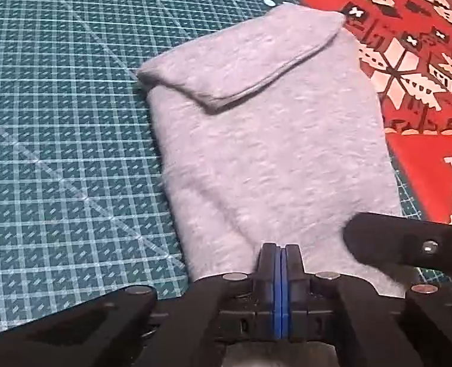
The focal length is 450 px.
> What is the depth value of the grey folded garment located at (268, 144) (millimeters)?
186 millimeters
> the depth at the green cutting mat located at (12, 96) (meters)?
0.195 meters
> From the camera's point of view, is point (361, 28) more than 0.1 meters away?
yes
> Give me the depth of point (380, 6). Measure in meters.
0.400 meters
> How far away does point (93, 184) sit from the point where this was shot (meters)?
0.186 meters
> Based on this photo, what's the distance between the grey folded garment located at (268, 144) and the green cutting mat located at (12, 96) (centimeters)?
12.5 centimeters
